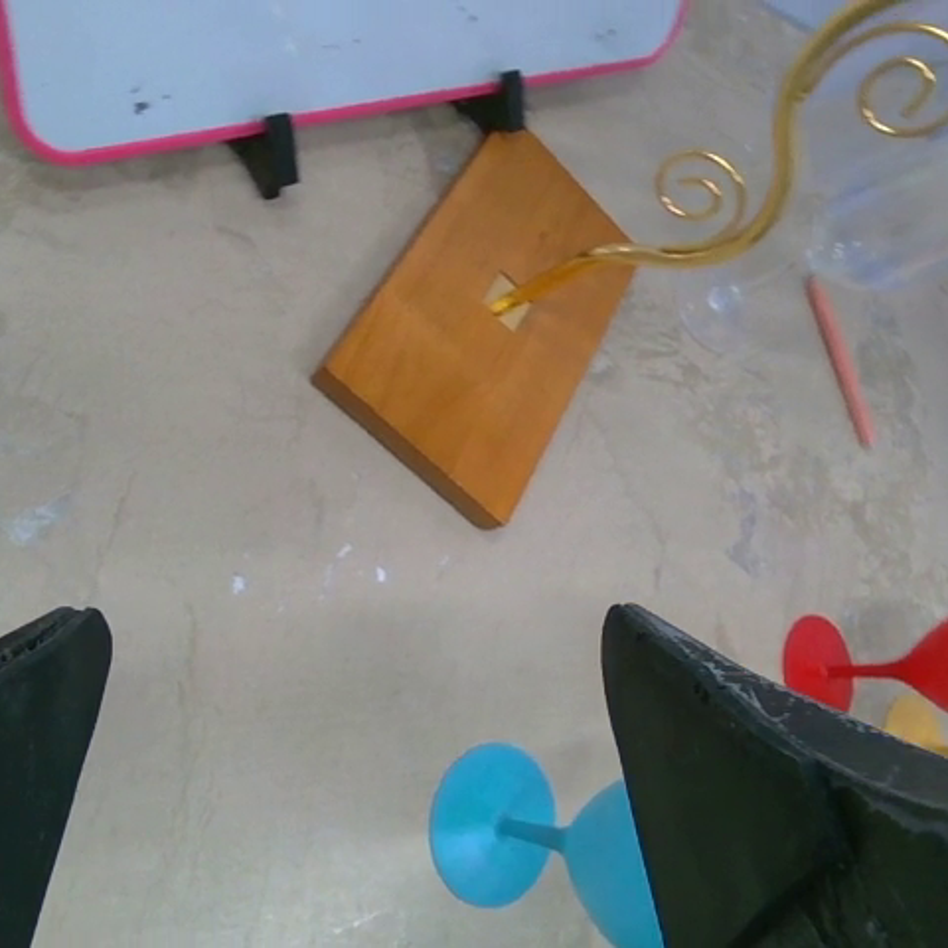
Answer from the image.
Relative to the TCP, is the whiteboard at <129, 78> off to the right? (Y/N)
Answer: N
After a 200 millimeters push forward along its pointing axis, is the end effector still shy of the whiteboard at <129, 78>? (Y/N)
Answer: Y
